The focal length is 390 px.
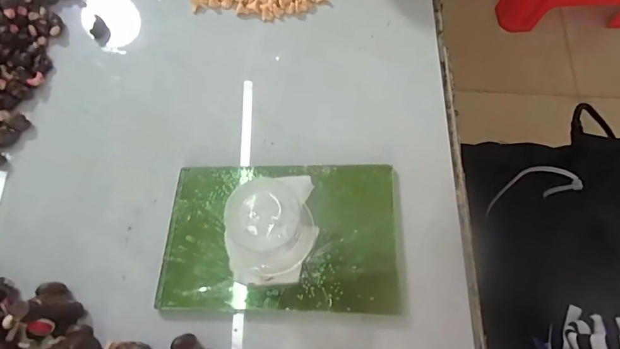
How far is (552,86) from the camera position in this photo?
1285 millimetres

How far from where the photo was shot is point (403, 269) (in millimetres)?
174

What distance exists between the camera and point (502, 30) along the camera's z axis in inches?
49.23

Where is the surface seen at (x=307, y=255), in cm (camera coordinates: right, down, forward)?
(-0.1, 3.5, 17.2)

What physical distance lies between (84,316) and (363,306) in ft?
0.389

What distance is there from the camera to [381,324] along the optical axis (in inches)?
6.55

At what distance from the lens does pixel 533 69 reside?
128.4 cm

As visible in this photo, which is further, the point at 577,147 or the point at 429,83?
the point at 577,147

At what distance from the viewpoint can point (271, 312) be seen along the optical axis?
16.7 centimetres

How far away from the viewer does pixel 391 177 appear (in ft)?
0.614

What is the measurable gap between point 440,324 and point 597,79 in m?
1.403

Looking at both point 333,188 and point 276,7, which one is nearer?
point 333,188

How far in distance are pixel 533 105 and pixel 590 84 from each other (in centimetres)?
40.8

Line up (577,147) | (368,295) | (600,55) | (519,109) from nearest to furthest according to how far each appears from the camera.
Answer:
(368,295), (577,147), (519,109), (600,55)

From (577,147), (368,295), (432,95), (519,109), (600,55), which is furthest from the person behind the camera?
(600,55)

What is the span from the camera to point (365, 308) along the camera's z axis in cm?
16.6

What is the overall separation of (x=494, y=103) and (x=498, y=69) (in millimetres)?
358

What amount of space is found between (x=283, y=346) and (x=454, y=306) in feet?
0.251

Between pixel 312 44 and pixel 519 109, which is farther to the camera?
pixel 519 109

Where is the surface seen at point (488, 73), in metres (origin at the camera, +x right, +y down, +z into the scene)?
(0.602, -0.340, 1.325)

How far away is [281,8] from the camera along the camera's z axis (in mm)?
217

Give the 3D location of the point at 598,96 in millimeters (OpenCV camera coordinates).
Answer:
(913, -246, 1240)
